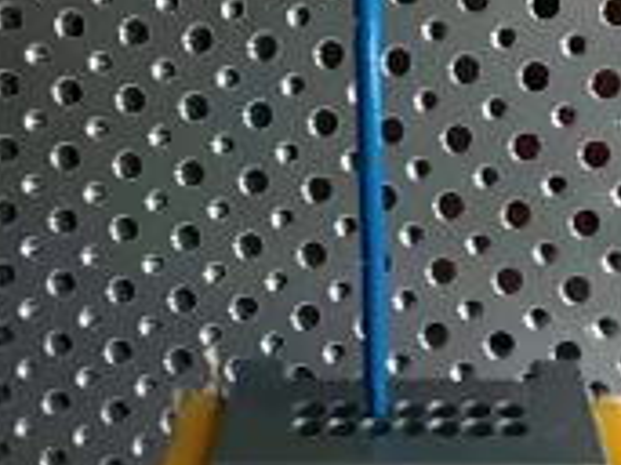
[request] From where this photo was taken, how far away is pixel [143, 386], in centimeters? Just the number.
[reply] 35.6
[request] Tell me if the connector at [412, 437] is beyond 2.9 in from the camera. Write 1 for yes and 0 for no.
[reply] 1
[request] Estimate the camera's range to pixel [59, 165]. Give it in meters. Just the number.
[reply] 0.349
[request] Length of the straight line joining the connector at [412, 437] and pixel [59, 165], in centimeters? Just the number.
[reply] 25.6
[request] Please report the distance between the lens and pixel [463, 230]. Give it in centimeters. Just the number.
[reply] 32.1
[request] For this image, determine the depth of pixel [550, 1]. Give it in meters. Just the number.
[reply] 0.311
